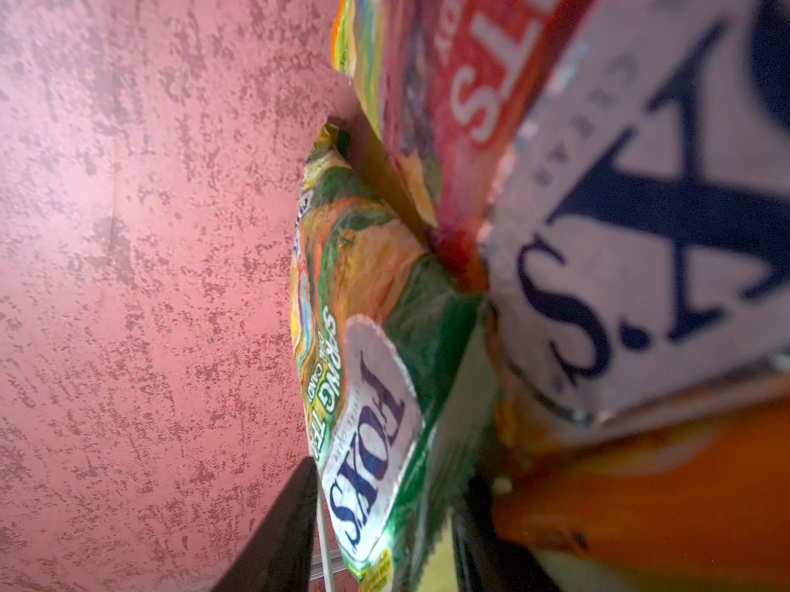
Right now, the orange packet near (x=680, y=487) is 72 millimetres from the gripper tips.
